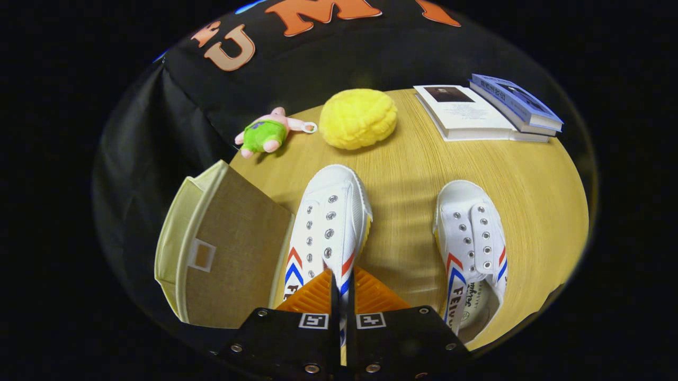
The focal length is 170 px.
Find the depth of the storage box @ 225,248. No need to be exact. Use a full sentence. The storage box @ 225,248 has a depth from the camera of 16 centimetres.
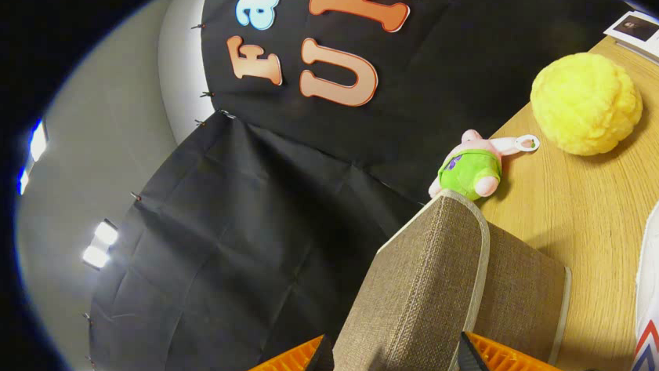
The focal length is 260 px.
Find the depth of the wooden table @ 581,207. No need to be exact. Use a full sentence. The wooden table @ 581,207 has a depth from the camera of 18 centimetres.
